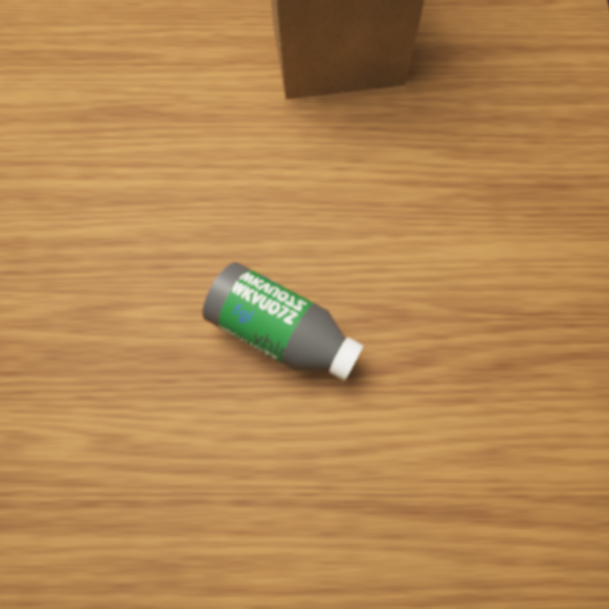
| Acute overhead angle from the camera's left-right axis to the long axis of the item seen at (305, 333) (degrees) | 30 |
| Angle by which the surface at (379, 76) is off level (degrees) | 90 |
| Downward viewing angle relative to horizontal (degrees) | 71 |
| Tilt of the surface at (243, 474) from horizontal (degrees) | 0 |
